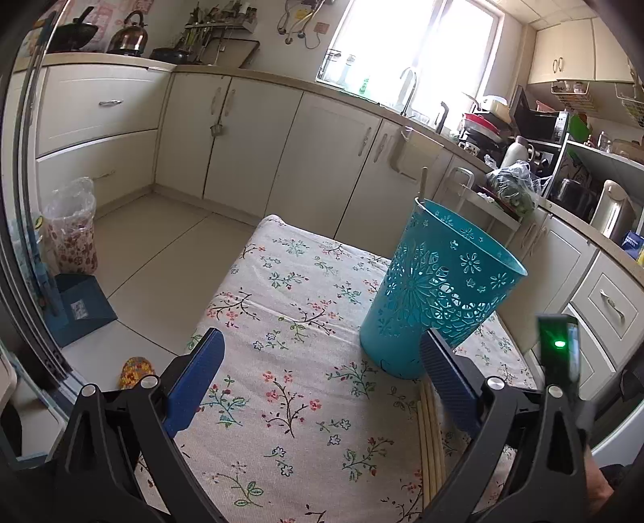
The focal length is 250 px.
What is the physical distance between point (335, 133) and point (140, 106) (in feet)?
3.225

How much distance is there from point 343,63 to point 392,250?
1294 millimetres

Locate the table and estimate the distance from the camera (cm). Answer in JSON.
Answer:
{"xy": [282, 290], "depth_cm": 29.0}

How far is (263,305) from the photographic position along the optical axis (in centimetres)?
25.8

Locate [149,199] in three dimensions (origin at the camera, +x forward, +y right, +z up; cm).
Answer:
(115.5, -99.1, 36.0)

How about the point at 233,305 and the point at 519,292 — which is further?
the point at 519,292

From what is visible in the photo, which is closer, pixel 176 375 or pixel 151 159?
pixel 176 375

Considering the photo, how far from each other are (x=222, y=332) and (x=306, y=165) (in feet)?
3.348

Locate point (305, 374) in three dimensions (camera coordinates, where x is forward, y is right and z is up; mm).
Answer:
(205, -13, -100)

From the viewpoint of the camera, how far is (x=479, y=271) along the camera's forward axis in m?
0.156

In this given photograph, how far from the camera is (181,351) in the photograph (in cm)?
59.0

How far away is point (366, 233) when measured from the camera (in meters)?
1.226

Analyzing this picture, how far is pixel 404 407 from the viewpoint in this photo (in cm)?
20.2

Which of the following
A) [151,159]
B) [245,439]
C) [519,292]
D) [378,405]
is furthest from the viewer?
[151,159]

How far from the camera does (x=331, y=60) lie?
126.1 cm

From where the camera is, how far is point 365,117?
94.8 centimetres

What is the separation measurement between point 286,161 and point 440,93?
4.069ft

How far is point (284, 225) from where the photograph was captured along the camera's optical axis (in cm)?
43.0
